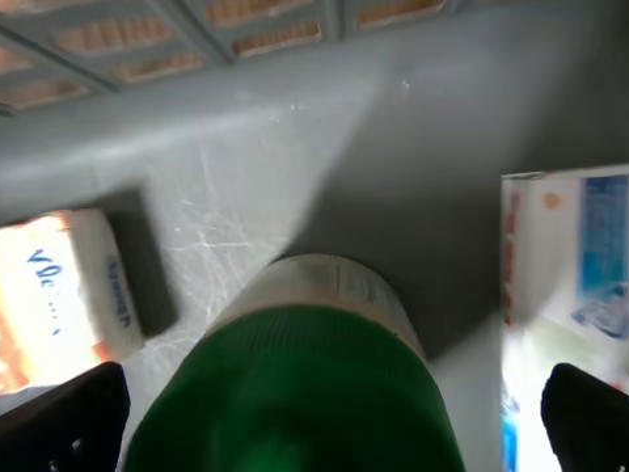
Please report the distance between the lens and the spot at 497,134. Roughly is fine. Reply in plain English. It's about 15 centimetres away.
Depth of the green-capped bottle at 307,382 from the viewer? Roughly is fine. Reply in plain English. Close to 7 centimetres.
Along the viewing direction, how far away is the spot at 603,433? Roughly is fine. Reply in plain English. I'd say 7 centimetres.
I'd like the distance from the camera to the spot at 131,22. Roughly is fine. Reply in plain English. 10 centimetres or so.
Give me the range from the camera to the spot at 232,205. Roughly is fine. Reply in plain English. Roughly 16 centimetres from the viewpoint.
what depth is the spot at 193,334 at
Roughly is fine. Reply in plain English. About 17 centimetres from the camera.
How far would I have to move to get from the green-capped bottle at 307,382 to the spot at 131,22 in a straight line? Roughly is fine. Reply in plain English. About 9 centimetres, straight-line.
